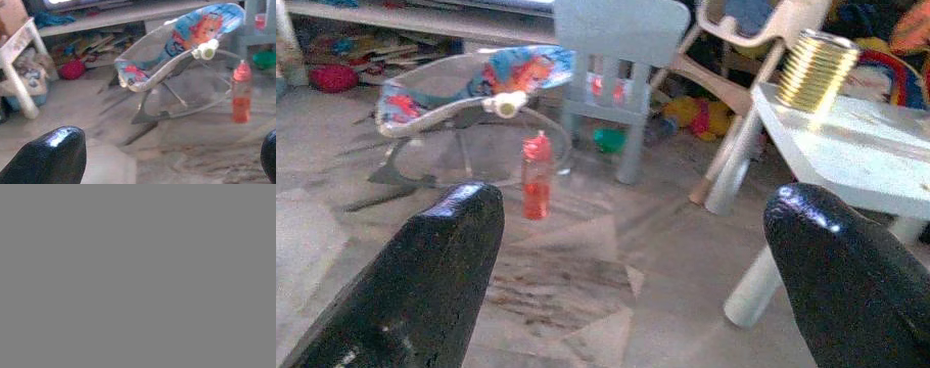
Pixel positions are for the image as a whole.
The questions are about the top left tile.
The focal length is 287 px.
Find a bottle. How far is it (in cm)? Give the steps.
Position in the image: (241, 92)
Edge pixels: (231, 91), (251, 91)
Apparent size = 251 - 231 = 20 px
Real size ~ 7.7 cm
Depth = focal length * real size / apparent size = 287 * 7.7 / 20 = 110.5 cm
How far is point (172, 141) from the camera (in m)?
1.222
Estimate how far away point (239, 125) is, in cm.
123.1
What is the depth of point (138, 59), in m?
1.462
